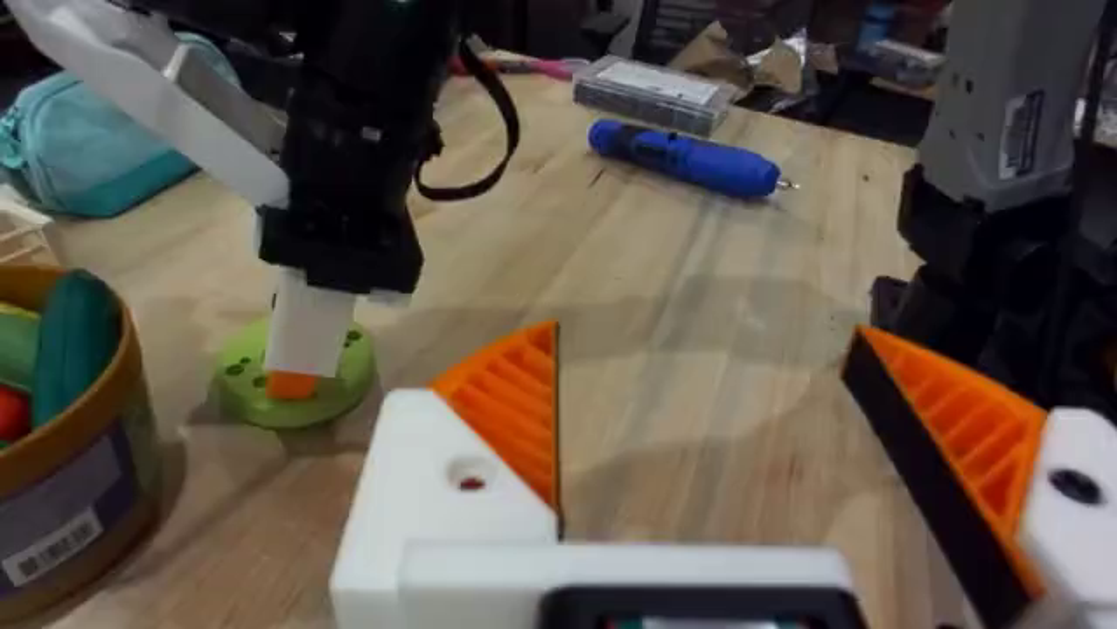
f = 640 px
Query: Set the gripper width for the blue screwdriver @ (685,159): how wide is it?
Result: 4.5 cm.
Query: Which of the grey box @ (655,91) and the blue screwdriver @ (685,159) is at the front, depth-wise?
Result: The blue screwdriver.
